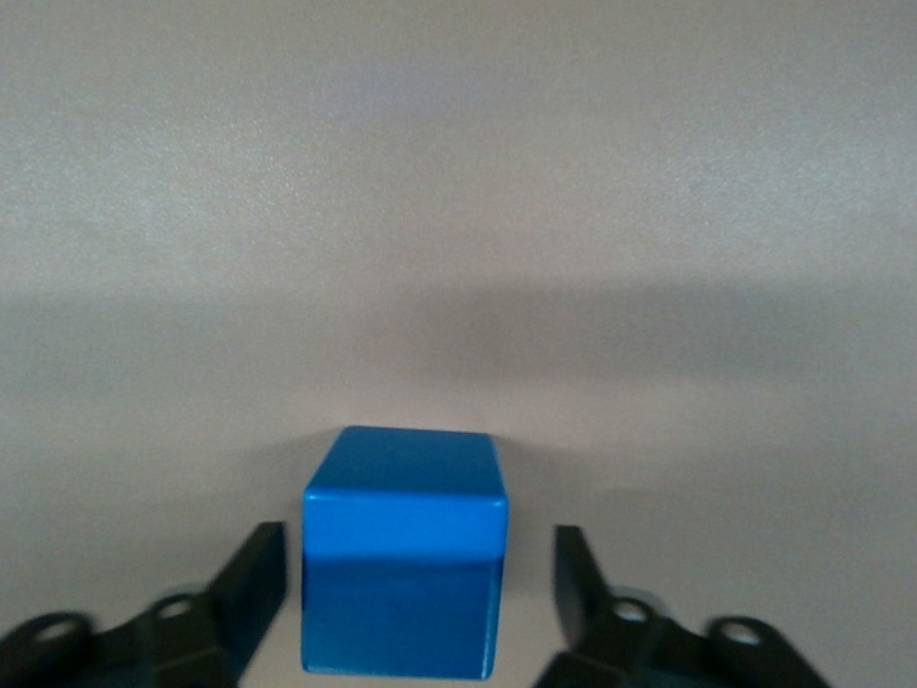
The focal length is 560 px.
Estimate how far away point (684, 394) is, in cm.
17.6
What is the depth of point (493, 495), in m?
0.133
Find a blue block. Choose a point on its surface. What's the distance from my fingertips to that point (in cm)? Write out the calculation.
Where the fingertips would meet: pixel (425, 548), depth ~ 16.4 cm
Blue block: pixel (404, 566), depth ~ 13.1 cm
Forward = object depth - fingertip depth = 13.1 - 16.4 = -3.3 cm
Right of the fingertips ~ -0.3 cm
Down from the fingertips ~ -0.7 cm
Total distance = sqrt(forward**2 + right**2 + down**2) = sqrt((-3.3)**2 + (-0.3)**2 + (-0.7)**2) = 3.4 cm
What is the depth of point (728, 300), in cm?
17.2
